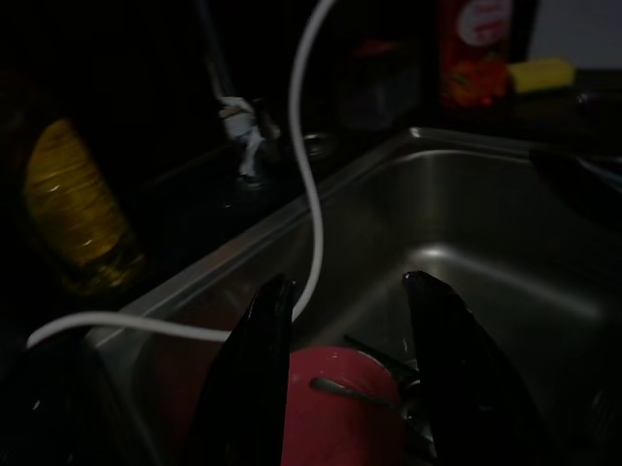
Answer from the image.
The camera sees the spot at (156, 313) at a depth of 38.8 cm.
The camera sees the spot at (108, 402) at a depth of 30.3 cm.
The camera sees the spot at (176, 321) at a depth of 39.5 cm.
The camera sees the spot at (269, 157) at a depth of 44.2 cm.
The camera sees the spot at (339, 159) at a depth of 53.7 cm.
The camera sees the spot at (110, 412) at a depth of 29.2 cm.
